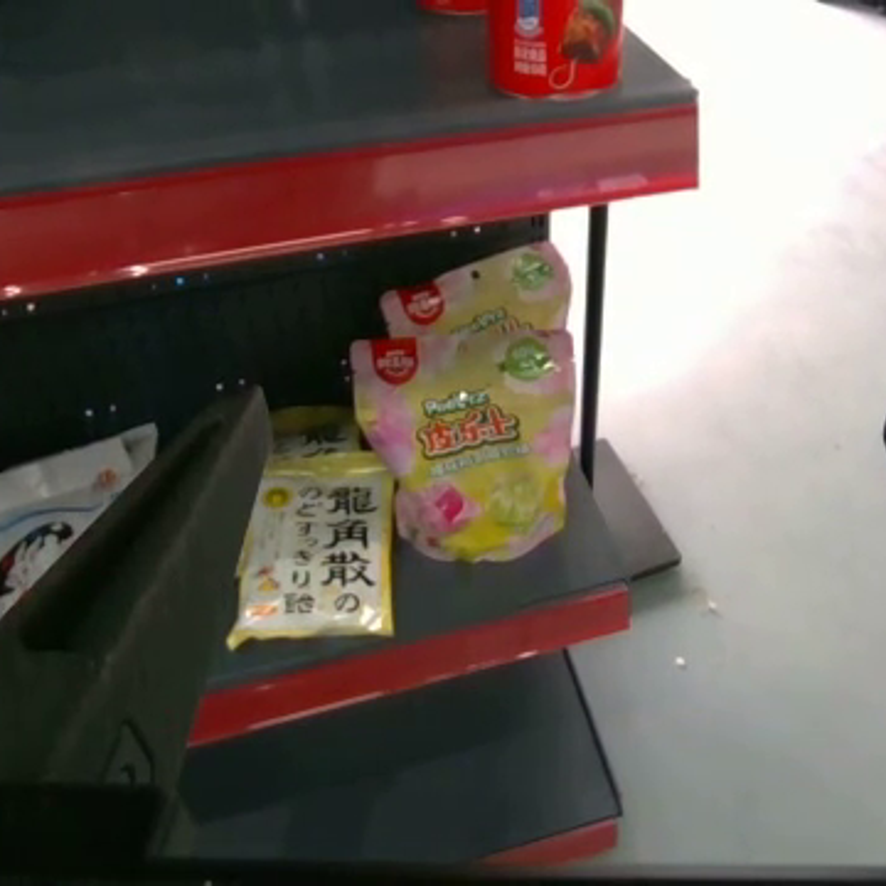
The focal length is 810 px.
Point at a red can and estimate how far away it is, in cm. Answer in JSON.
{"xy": [552, 38], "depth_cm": 36.6}
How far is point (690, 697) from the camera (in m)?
1.295
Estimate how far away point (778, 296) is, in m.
1.977
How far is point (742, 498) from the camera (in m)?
1.558
